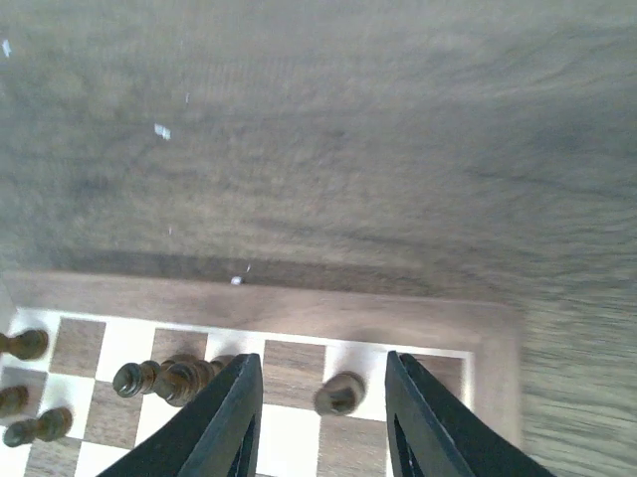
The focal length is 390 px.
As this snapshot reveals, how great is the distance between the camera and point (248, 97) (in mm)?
253

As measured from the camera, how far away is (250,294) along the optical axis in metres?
0.195

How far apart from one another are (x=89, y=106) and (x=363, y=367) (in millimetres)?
265

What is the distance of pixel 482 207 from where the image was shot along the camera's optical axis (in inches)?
8.07

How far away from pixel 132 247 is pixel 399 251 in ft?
0.541

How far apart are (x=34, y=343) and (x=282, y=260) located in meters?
0.141

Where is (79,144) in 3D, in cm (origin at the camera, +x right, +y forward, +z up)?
(-17.0, 27.5, 6.7)

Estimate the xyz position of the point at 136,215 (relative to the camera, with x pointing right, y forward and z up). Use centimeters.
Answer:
(-11.6, 25.0, 1.5)

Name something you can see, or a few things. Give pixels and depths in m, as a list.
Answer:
- dark chessman [340,395]: 0.141 m

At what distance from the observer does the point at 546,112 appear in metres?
0.209

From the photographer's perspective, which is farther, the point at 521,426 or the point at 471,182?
the point at 471,182

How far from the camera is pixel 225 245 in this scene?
0.231 m

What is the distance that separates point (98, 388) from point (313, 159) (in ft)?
0.561

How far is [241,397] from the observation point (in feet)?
0.245

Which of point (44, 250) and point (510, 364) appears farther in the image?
point (44, 250)

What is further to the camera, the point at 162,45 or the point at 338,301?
the point at 162,45

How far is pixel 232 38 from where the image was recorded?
0.878ft

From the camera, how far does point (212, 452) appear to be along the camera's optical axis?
58mm
